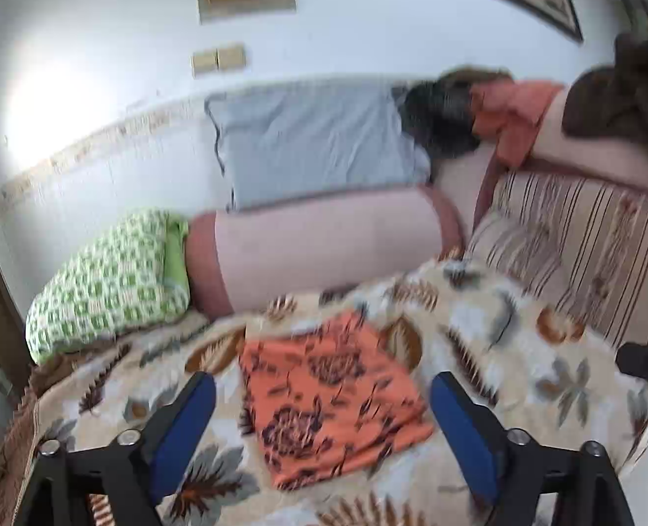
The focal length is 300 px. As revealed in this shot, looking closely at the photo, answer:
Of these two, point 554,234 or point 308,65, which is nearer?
point 554,234

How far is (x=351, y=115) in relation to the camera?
2.816 feet

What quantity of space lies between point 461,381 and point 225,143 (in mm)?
827

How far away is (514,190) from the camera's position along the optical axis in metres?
0.789

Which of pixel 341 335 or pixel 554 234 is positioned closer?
pixel 341 335

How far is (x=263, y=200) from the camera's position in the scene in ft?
2.764

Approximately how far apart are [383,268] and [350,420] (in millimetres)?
514

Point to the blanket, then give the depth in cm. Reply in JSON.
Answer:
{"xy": [495, 347], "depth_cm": 49.7}

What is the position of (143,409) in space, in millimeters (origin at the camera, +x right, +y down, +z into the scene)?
(-336, 262, 441)

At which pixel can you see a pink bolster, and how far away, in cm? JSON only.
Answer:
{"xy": [323, 254], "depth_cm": 78.8}

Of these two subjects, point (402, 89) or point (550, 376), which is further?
point (402, 89)

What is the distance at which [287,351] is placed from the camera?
0.507 metres

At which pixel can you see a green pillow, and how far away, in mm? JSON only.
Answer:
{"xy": [110, 283], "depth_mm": 596}

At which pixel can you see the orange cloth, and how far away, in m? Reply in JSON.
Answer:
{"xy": [326, 397], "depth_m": 0.400}

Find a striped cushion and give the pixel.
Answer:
[609,260]

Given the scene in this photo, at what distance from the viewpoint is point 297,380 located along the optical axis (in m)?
0.427

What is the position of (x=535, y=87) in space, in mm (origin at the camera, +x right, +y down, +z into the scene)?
(628, -550, 634)

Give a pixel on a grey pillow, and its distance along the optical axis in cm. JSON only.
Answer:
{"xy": [312, 140], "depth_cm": 84.2}

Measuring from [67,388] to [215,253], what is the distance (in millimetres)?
504

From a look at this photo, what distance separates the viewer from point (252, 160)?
2.680 feet

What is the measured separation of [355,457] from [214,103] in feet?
3.085

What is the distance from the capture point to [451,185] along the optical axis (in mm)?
970

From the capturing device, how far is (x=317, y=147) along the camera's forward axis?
0.849 metres
